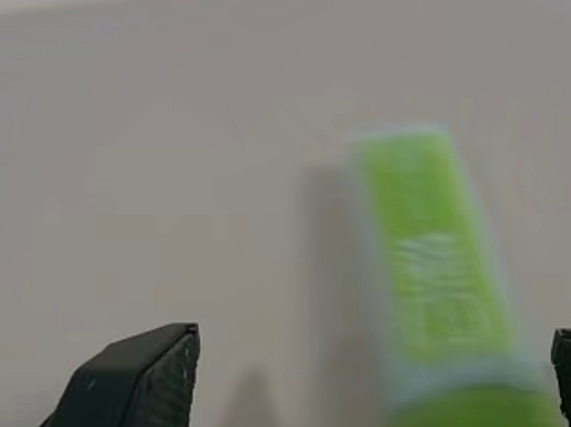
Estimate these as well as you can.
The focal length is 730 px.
How far is the spot at pixel (439, 369) from me, looking through this camera in millimeters? A rough figure will do. Just the number. 112
Give the depth of the spot at pixel (399, 273) relative to the camera. [millimeters] A rough figure will do. Just the number. 130
The spot at pixel (274, 268) — depth in millimeters? A rough figure will do. Just the number. 155
Say the depth of the spot at pixel (439, 292). [millimeters] A rough figure will do. Just the number. 125
Can you measure the spot at pixel (274, 268) to the spot at pixel (256, 382) in millimeters? A rough figure will do. Just the number. 28
In three-dimensional space, how far apart are the spot at pixel (399, 273) and the spot at pixel (439, 292) in millimeters? A rough figure will do. Just the number. 9
Is the spot at pixel (458, 295) less than 60 millimetres out from the lens? Yes or no? no
